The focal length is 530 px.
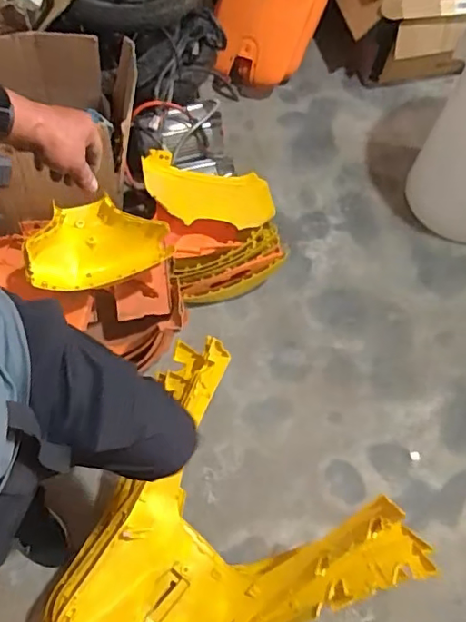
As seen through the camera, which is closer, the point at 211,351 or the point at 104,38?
the point at 211,351

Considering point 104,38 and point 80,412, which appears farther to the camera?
point 104,38

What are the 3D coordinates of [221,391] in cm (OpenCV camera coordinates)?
(-4.2, 22.0, 141.5)

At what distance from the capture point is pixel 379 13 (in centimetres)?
168.4

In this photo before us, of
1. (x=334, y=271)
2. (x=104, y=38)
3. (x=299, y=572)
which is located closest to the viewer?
(x=299, y=572)

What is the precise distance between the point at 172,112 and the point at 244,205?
0.328 meters

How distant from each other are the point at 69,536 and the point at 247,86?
1.463 meters

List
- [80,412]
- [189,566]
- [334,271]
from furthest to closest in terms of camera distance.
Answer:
[334,271]
[189,566]
[80,412]

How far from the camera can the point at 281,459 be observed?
1.347m

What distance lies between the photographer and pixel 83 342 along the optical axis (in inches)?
23.28

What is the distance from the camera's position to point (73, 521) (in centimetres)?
117.7

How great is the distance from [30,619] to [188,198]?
1.011 meters

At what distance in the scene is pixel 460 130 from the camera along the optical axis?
4.593ft

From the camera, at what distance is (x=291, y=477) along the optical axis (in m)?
1.328

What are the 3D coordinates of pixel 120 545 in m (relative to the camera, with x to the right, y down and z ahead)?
(-0.223, 0.458, 0.981)

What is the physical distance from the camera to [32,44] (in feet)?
4.008

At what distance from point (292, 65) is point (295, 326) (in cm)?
84.6

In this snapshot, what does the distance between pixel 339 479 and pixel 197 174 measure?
33.37 inches

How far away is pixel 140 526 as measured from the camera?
0.992 meters

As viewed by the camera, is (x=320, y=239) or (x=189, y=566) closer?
(x=189, y=566)

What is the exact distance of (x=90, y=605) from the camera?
3.072ft

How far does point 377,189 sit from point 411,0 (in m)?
0.534

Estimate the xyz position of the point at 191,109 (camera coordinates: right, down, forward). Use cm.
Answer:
(-12.4, -52.9, 143.7)
